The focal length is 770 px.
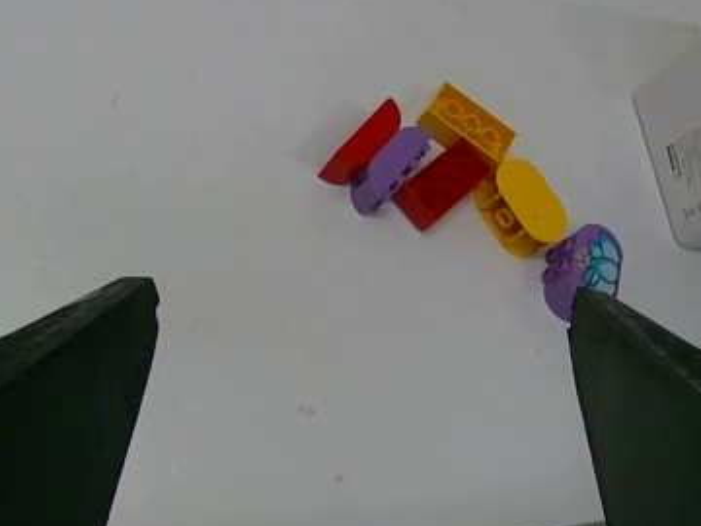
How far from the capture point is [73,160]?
1.413 feet

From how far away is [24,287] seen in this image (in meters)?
0.399

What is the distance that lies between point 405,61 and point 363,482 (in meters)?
0.291

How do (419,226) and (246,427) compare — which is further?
(419,226)

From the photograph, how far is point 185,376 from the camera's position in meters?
0.414

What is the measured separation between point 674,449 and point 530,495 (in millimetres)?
393

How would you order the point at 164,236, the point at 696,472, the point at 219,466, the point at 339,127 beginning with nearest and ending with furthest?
the point at 696,472
the point at 219,466
the point at 164,236
the point at 339,127

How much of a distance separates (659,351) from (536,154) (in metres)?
0.473

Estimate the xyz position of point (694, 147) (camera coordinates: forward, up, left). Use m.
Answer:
(0.558, 0.087, -0.259)

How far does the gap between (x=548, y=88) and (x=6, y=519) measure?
554 millimetres

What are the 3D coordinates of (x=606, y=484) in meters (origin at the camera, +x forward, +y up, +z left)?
(0.125, -0.036, -0.042)

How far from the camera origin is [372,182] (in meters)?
0.463

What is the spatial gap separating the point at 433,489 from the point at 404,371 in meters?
0.069

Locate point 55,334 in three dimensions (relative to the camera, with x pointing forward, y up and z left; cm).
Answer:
(11.3, -1.0, 4.3)

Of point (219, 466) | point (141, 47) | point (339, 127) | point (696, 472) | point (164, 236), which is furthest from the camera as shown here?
point (339, 127)

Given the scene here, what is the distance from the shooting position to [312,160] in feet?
1.597

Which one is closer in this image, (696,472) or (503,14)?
(696,472)

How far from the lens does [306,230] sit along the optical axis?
18.46 inches

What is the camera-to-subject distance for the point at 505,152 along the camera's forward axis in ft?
1.705

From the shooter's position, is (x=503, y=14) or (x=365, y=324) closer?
(x=365, y=324)

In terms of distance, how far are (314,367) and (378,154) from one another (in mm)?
134

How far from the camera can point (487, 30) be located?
0.584 metres

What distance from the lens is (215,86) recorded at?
1.573 feet
